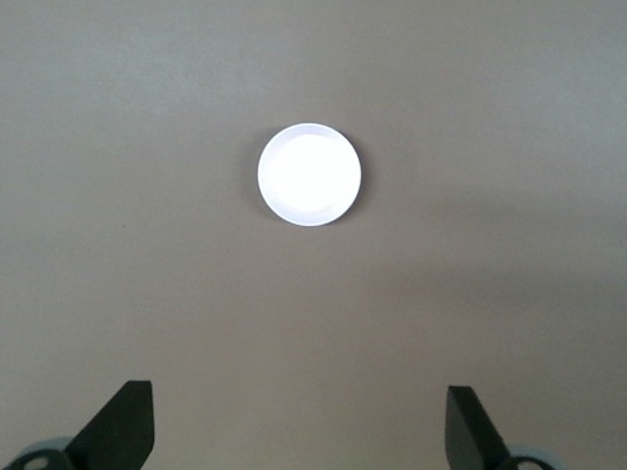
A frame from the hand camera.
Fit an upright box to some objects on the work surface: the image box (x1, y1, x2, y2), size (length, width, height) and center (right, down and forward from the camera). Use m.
1. white round disc: [258, 123, 361, 226]; [0.122, 0.120, 0.019]; [-0.006, -0.074, 0.616] m

